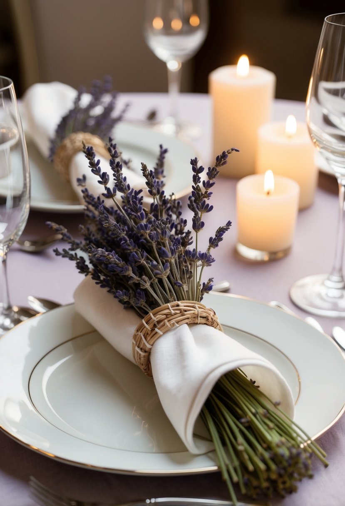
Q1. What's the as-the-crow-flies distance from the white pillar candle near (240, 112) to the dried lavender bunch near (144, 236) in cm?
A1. 43.4 cm.

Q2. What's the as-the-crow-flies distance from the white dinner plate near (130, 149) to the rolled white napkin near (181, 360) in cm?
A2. 52.8 cm.

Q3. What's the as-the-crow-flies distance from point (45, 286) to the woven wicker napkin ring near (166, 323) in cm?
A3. 22.6 cm.

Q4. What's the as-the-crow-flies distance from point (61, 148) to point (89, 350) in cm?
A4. 36.1 cm.

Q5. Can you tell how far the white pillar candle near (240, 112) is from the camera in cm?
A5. 104.5 cm.

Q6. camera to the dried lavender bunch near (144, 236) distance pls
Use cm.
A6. 65.3 cm.

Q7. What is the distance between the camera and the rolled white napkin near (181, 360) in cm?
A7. 60.8 cm.

